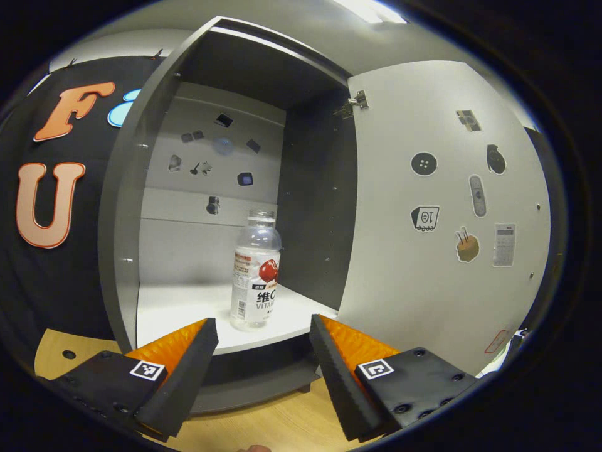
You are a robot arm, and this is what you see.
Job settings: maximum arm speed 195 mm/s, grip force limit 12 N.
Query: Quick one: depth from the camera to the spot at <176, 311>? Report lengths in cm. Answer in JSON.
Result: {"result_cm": 25.0}
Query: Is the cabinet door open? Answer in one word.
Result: Yes
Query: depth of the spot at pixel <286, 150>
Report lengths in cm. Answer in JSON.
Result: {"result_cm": 53.0}
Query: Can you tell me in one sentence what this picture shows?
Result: A fisheye view shows a two-fingered gripper with orange pads in front of an open cabinet holding a clear plastic bottle with a white label, with stickers on the door and large letters on a dark wall covering to the left.
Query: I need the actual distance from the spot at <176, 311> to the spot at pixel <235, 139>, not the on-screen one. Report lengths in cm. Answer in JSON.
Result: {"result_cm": 46.4}
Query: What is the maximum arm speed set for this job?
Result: 195 mm/s
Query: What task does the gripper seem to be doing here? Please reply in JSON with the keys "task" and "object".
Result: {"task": "reaching toward an open cabinet, possibly to pick up or place an item", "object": "clear plastic bottle"}
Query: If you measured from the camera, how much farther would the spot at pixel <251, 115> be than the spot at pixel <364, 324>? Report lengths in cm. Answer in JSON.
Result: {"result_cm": 19.1}
